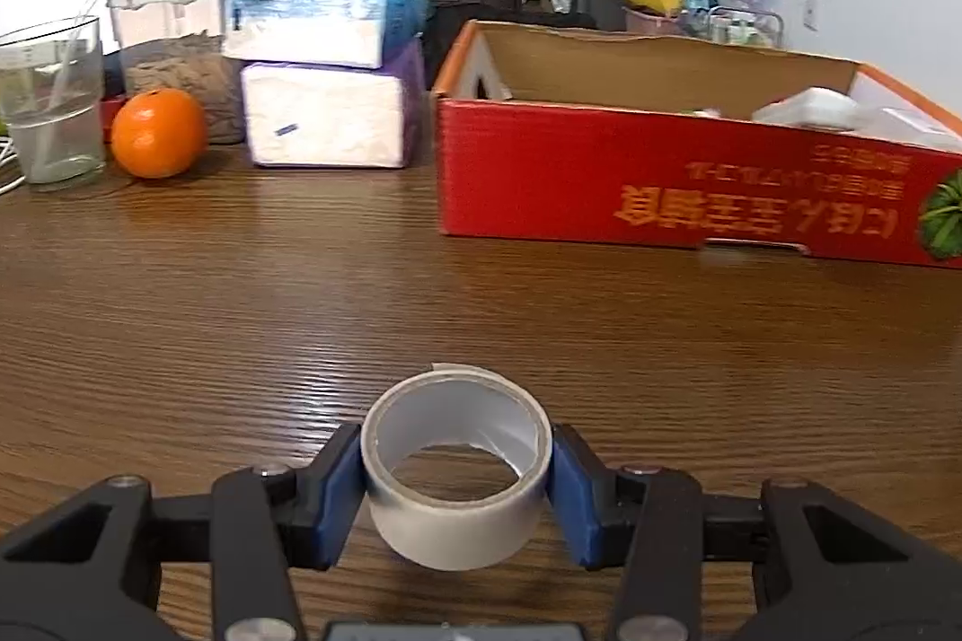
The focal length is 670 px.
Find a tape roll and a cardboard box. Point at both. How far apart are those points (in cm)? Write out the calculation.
Tape roll: at (450, 404), depth ≈ 15.7 cm
Cardboard box: at (564, 136), depth ≈ 29.4 cm
Gap in the image plane ≈ 10.5 cm
Depth gap = 29.4 − 15.7 = 13.7 cm
Total distance = √(gap in the image plane² + depth gap²) = √(10.5² + 13.7²) = 17.3 cm
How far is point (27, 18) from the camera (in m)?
2.413
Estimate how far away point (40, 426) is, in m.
0.205
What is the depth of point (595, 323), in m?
0.268
